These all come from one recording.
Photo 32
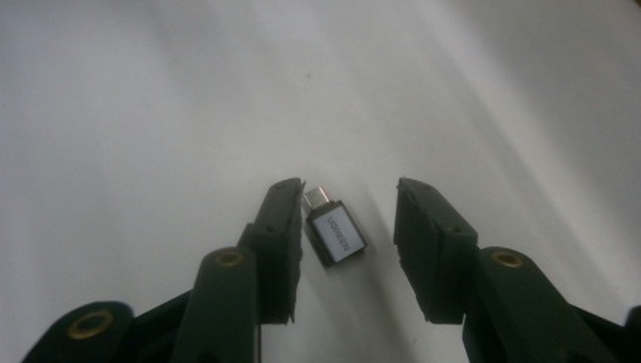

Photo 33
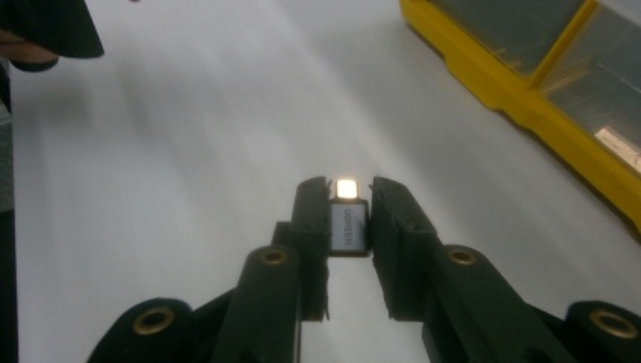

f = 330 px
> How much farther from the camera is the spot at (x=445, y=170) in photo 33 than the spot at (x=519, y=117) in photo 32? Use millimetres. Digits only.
73
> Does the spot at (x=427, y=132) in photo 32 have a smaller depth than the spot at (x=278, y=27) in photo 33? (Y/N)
Y
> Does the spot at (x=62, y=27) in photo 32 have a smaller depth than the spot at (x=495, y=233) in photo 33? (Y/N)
Y
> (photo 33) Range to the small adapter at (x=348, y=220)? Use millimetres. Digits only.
90
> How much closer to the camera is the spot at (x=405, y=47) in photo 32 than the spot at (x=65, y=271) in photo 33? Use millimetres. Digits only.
22
